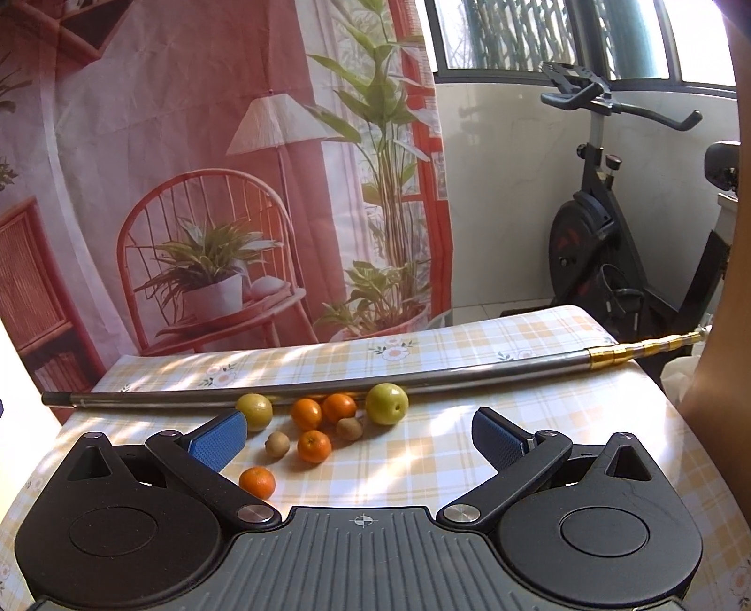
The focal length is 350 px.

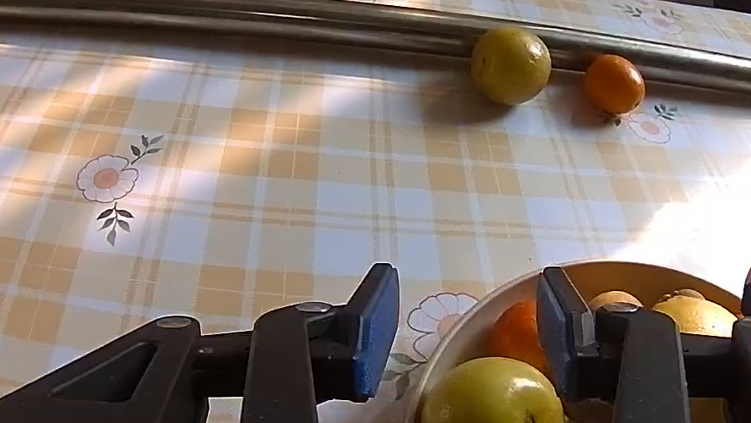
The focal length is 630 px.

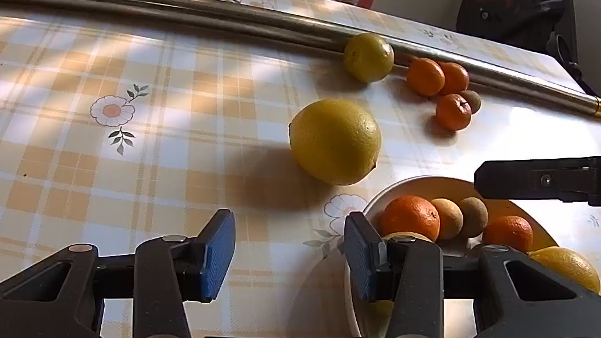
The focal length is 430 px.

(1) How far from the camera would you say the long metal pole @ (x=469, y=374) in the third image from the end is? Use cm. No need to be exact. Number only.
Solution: 41
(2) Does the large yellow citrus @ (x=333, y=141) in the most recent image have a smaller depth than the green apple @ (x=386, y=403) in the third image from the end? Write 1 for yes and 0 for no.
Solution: 1
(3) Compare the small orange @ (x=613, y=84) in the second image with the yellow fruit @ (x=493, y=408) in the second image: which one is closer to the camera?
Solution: yellow fruit
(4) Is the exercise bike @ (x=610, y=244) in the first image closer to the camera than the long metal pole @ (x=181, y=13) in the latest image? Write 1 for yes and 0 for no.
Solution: 0
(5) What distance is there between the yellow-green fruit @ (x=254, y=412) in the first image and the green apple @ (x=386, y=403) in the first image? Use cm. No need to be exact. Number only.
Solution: 16
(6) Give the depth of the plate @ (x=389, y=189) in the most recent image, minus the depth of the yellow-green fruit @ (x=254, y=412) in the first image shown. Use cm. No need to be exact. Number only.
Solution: -13
